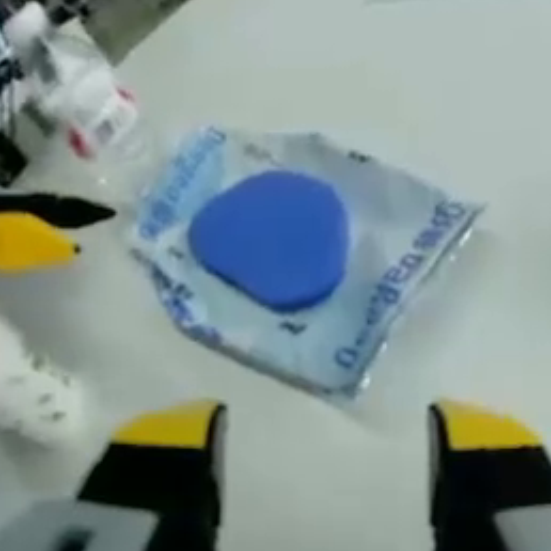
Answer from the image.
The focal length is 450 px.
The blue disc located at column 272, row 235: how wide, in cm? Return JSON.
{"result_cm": 7.4}
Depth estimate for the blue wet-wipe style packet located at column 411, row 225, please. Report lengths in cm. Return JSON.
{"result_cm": 20.5}
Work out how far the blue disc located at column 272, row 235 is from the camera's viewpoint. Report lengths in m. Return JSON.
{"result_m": 0.237}
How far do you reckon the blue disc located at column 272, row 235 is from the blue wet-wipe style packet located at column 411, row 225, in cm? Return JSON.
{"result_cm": 7.5}
